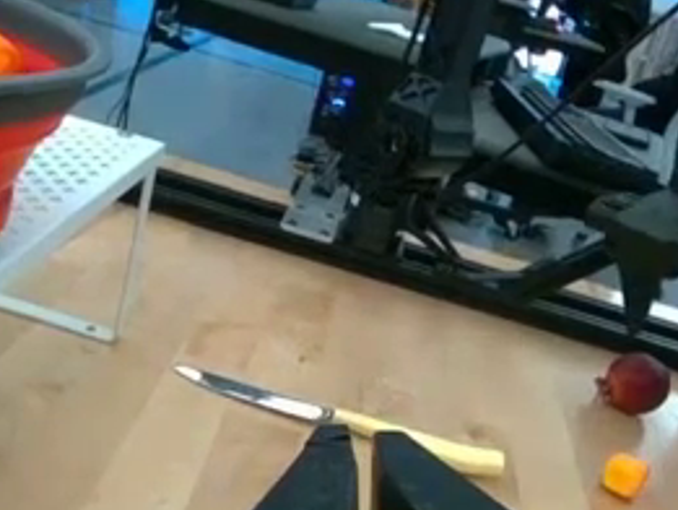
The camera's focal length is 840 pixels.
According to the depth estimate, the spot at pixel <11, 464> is 16.1 inches from the camera.
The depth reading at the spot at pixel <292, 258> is 30.2 inches.
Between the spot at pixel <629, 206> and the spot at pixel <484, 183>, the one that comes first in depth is the spot at pixel <629, 206>.
